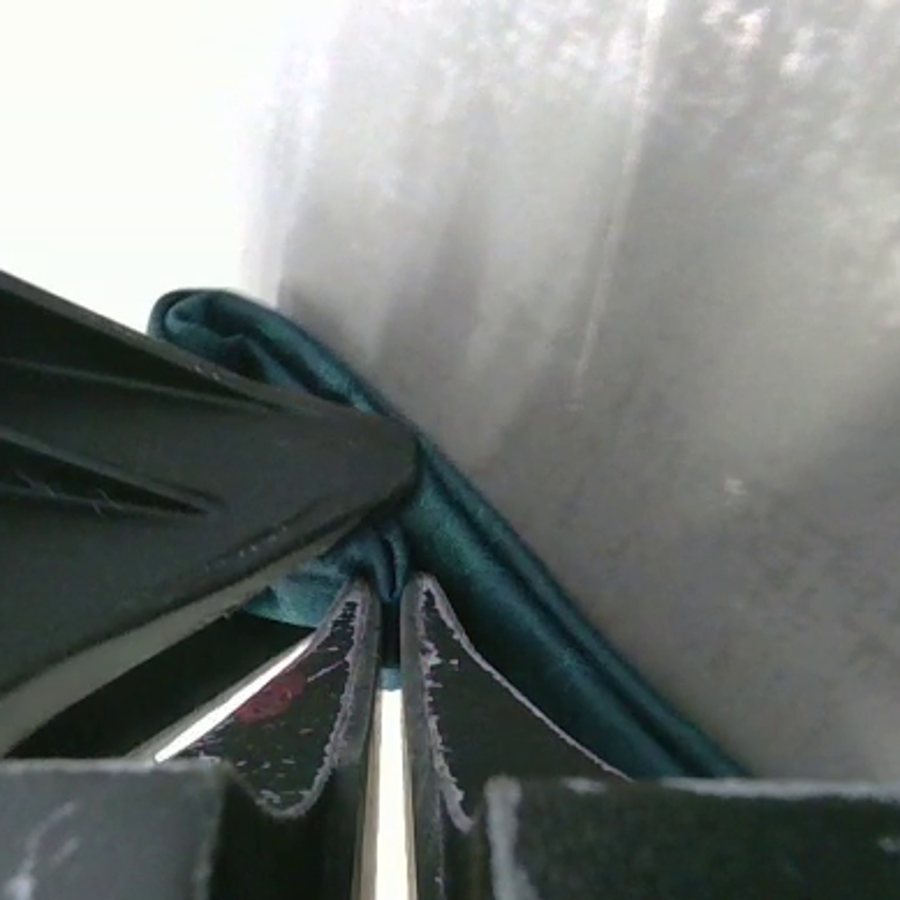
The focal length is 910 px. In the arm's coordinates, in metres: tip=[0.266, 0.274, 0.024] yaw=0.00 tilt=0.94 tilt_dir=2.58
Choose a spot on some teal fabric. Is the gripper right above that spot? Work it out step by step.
Teal fabric: pixel (519, 618)
Where the gripper would land: (452, 567)
Error right in the picture ~ 0.022 m
Error up in the picture ~ 0.004 m
Picture right, in the arm's axes = (cos(yaw), sin(yaw)) = (cos(0.00), sin(0.00)) = (1.000, 0.000)
Picture up, in the arm's axes = (-sin(yaw), cos(yaw)) = (0.000, 1.000)
Move = error right * picture right + error up * picture up = 0.022 * (1.000, 0.000) + 0.004 * (0.000, 1.000) = (0.022, 0.004) m
Target = tip + move = (0.266, 0.274) + (0.022, 0.004) = (0.288, 0.278) m
Length of the move = sqrt(0.022**2 + 0.004**2) = 0.022 m
Lined up (within 0.02 m)? 0.022 >= 0.02, so no
